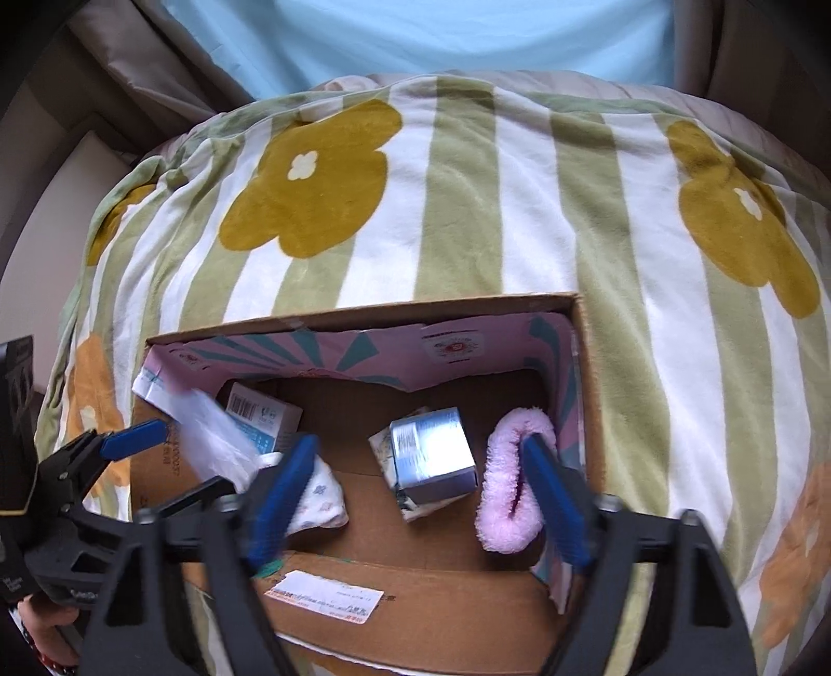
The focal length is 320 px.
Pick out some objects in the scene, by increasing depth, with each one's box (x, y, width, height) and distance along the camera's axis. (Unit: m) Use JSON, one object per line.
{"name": "cardboard box", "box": [131, 294, 472, 380], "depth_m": 0.134}
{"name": "pink fuzzy headband", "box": [476, 408, 80, 146], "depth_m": 0.146}
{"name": "cardboard box", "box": [226, 383, 76, 72], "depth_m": 0.225}

